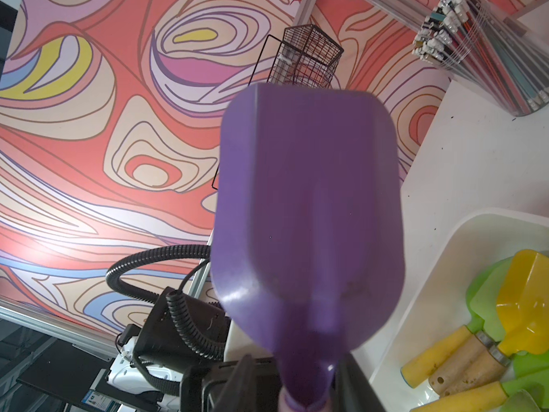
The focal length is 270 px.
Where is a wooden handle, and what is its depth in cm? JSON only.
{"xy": [427, 361], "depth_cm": 33.9}
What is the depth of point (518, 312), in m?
0.27
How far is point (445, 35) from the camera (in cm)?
33.9
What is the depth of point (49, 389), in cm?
65.2
